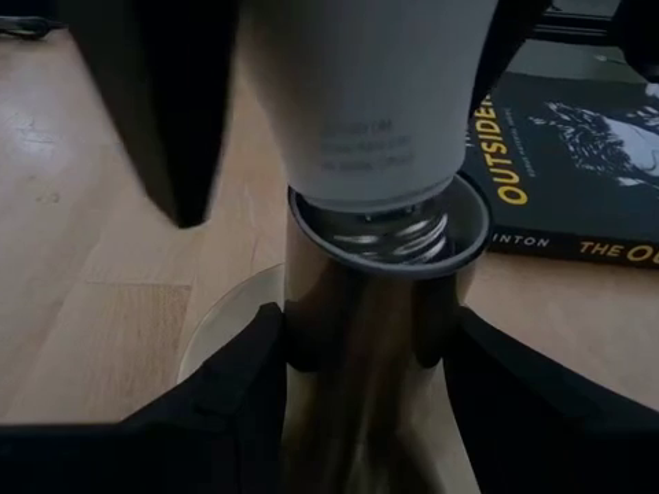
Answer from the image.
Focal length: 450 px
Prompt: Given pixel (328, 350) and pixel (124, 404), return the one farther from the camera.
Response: pixel (124, 404)

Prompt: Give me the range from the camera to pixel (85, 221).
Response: approximately 18.2 centimetres

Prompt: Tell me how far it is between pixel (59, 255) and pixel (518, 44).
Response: approximately 16.6 centimetres

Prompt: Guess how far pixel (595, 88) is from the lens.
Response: approximately 29.1 centimetres

